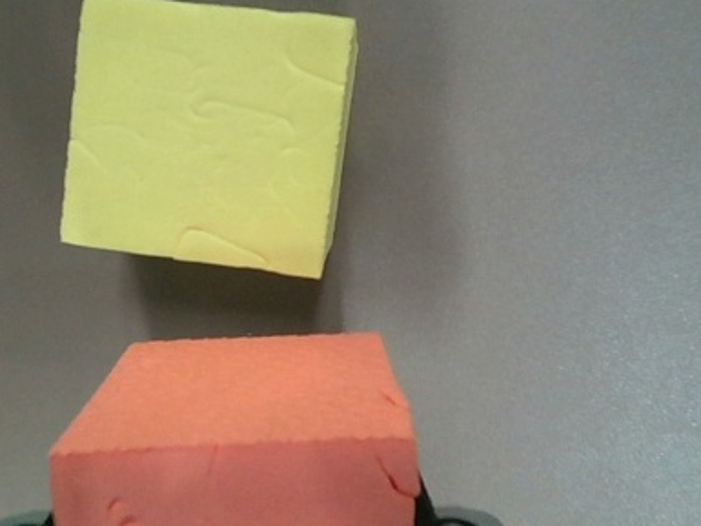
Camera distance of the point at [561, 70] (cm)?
About 20.2 cm.
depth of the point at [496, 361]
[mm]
The point at [496, 361] sits about 219 mm away.
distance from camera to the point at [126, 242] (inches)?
The point at [126, 242] sits about 6.4 in away.
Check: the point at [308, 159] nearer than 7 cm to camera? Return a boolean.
false
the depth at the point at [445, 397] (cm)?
The point at [445, 397] sits about 22.4 cm away.
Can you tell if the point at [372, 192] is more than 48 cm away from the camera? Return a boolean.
false
